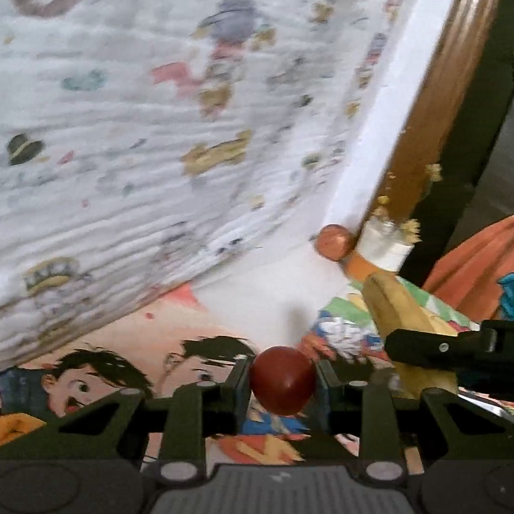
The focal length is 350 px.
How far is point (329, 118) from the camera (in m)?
0.37
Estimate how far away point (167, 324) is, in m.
0.30
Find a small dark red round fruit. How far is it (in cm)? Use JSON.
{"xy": [282, 375], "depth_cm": 13.9}
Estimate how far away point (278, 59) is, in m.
0.23
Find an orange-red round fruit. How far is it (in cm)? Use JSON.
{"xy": [334, 241], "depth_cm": 58.2}
